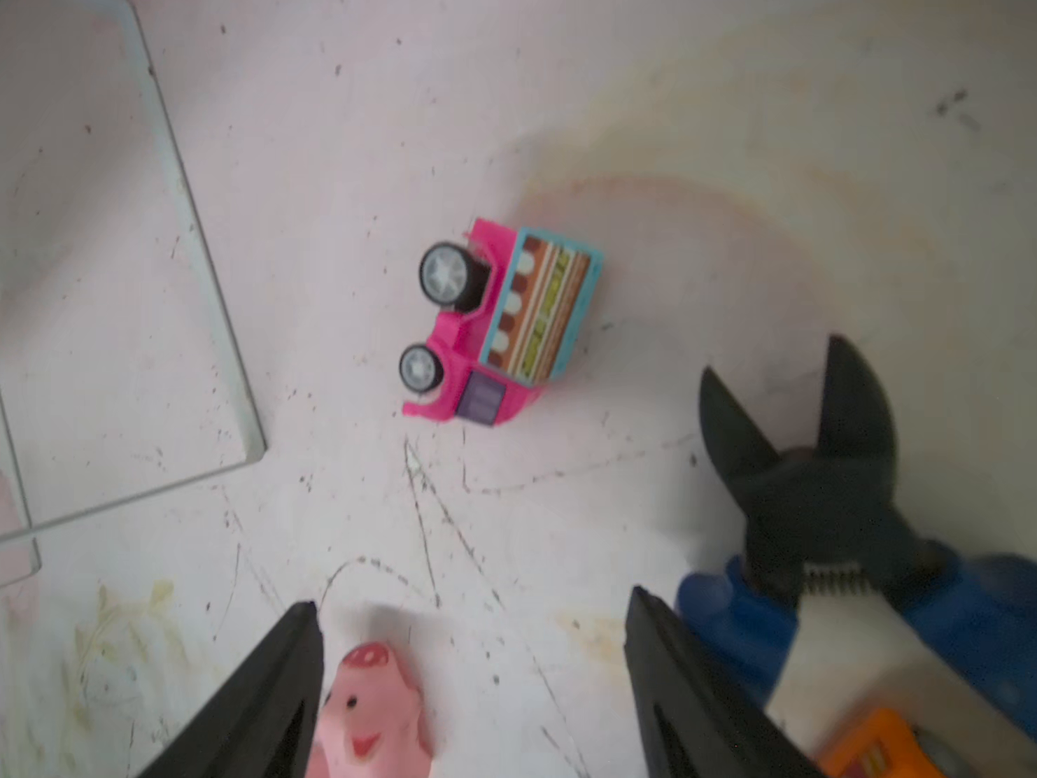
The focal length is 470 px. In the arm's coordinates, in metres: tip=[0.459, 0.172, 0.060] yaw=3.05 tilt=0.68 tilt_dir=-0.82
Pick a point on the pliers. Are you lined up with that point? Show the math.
Pliers: at (991, 609)
Going straight down, the gripper lands at: (546, 552)
Offset right in the picture ≈ 0.079 m
Offset up in the picture ≈ 0.017 m (as if seen from straight overhead; perspective puts the point's pixel below the landing spot)
Picture right, in the arm's axes = (cos(yaw), sin(yaw)) = (cos(3.05), sin(3.05)) = (-0.996, 0.091)
Picture up, in the arm's axes = (-sin(yaw), cos(yaw)) = (-0.091, -0.996)
Move = offset right · picture right + offset up · picture up = 0.079 · (-0.996, 0.091) + 0.017 · (-0.091, -0.996) = (-0.080, -0.010) m
Goal = tip + move = (0.459, 0.172) + (-0.080, -0.010) = (0.379, 0.162) m
Length of the move = √((-0.080)² + (-0.010)²) = 0.081 m
Lined up (within 0.02 m)? 0.081 ≥ 0.02, so no
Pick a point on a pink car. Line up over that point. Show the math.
Pink car: at (511, 286)
Going straight down, the gripper lands at: (546, 552)
Offset right in the picture ≈ 0.002 m
Offset up in the picture ≈ 0.064 m
Picture right, in the arm's axes = (cos(yaw), sin(yaw)) = (cos(3.05), sin(3.05)) = (-0.996, 0.091)
Picture up, in the arm's axes = (-sin(yaw), cos(yaw)) = (-0.091, -0.996)
Move = offset right · picture right + offset up · picture up = 0.002 · (-0.996, 0.091) + 0.064 · (-0.091, -0.996) = (-0.008, -0.064) m
Goal = tip + move = (0.459, 0.172) + (-0.008, -0.064) = (0.451, 0.108) m
Length of the move = √((-0.008)² + (-0.064)²) = 0.064 m
Lined up before moving (within 0.02 m)? 0.064 ≥ 0.02, so no
